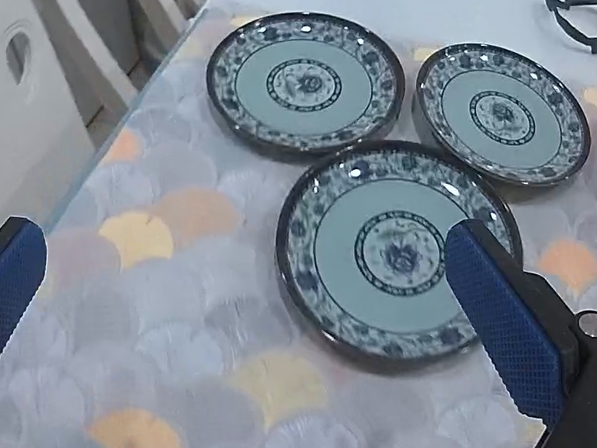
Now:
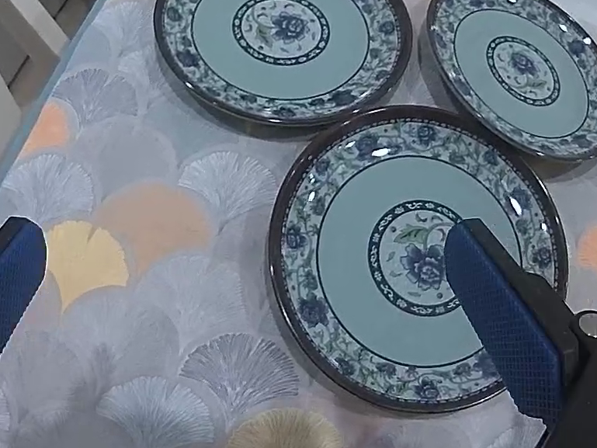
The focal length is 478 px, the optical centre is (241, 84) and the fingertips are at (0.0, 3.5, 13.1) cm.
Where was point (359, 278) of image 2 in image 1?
[345, 262]
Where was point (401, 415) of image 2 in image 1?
[371, 366]
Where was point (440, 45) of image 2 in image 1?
[428, 97]
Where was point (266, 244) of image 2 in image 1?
[276, 233]
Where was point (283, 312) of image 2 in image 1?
[285, 281]
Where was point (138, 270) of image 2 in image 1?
[181, 247]
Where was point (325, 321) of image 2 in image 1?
[316, 289]
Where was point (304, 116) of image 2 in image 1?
[315, 147]
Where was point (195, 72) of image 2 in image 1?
[235, 113]
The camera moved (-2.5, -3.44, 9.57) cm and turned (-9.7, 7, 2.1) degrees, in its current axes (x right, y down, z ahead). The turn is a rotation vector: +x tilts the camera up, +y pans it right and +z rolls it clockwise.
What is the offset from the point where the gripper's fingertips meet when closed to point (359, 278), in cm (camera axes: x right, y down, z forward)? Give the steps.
Same point in image 1: (345, 262)
Lens distortion: large, but it has little effect on this depth
Corrected for the turn = (345, 262) rotated by (9.7, -7, -2.1) degrees = (286, 169)
Shift in y = 169 − 278 = -109 px
Pixels from centre = 169 − 84 = 85 px
Depth = (focal length × move down − pixels from centre × move ahead) / shift = (478 × (-3.44) − 85 × 9.57) / (-109) = (-1644.32 − 813.45) / (-109) = -2457.77 / (-109) = 22.5 cm
Right of the camera ≈ 6.0 cm
Down from the camera ≈ 9.9 cm
From the fingertips = (right, down, depth) − fingertips = (6.0, 9.9, 22.5) − (0.0, 3.5, 13.1) = (6.0, 6.4, 9.4) cm
Between the fingers? no
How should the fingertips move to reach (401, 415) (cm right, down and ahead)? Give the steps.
Same point in image 1: (371, 366)
Lens distortion: too large to triangulate
Depth by eye ≈ 18.2 cm
Right of the camera ≈ 7.8 cm
Down from the camera ≈ 16.1 cm
From the fingertips = (right, down, depth) − fingertips = (7.8, 16.1, 18.2) − (0.0, 3.5, 13.1) = (7.8, 12.6, 5.1) cm
Between the fingers? no
